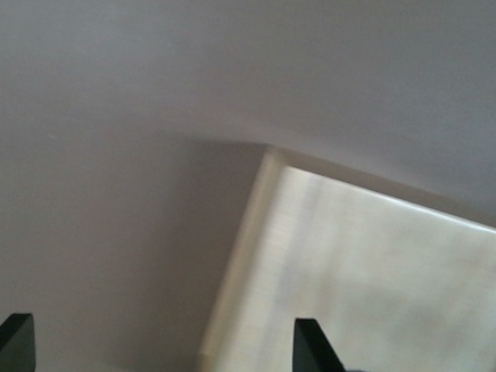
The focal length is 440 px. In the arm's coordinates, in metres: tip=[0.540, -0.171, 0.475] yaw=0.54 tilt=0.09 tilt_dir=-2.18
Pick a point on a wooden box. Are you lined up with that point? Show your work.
Wooden box: pixel (372, 297)
Spot straight below the gripper: (214, 177)
Gap right in the image: about 0.163 m
Gap up in the image: about -0.092 m
Image right, in the arm's axes = (cos(yaw), sin(yaw)) = (cos(0.54), sin(0.54)) = (0.858, 0.514)
Image up, in the arm's axes = (-sin(yaw), cos(yaw)) = (-0.514, 0.858)
Move = gap right * image right + gap up * image up = 0.163 * (0.858, 0.514) + (-0.092) * (-0.514, 0.858) = (0.187, 0.005) m
Target = tip + move = (0.540, -0.171) + (0.187, 0.005) = (0.727, -0.166) m
Length of the move = sqrt(0.187^2 + 0.005^2) = 0.187 m
Lined up (within 0.02 m)? 0.187 >= 0.02, so no
